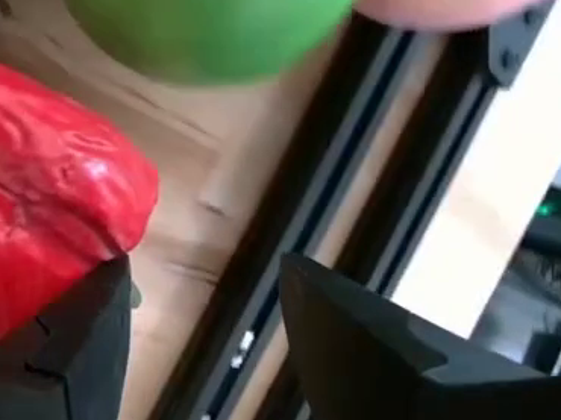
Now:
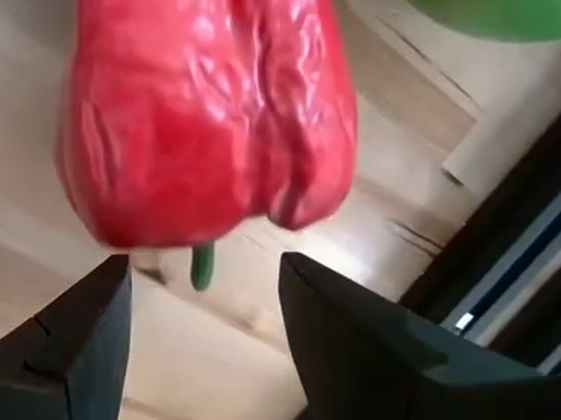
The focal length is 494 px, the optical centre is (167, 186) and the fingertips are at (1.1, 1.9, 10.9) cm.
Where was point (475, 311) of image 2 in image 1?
[256, 327]
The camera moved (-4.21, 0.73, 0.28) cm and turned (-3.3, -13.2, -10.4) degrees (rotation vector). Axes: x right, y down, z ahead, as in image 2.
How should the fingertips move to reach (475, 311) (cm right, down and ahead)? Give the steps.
Match in image 1: (256, 327)
Lens distortion: small
Without the rotation = (256, 327) rotated by (3.3, 13.2, 10.4) degrees = (351, 330)
Disparity in x = 351 − 475 = -124 px
Pixels from centre = 351 − 167 = 184 px
Depth = (focal length × move right − pixels from centre × move ahead) / disparity = (494 × (-4.21) − 184 × 0.28) / (-124) = (-2079.74 − 51.52) / (-124) = -2131.26 / (-124) = 17.2 cm
Right of the camera ≈ 10.9 cm
Down from the camera ≈ 4.4 cm
From the fingertips = (right, down, depth) − fingertips = (10.9, 4.4, 17.2) − (1.1, 1.9, 10.9) = (9.8, 2.5, 6.3) cm
Between the fingers? no
